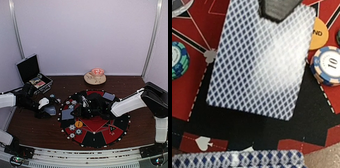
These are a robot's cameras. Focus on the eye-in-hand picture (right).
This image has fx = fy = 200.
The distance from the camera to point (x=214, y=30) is 21.8 centimeters.
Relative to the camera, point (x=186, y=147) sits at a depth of 16.9 centimeters.
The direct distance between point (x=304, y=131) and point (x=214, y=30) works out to 14.1 centimeters.
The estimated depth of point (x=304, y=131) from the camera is 17.3 centimeters.
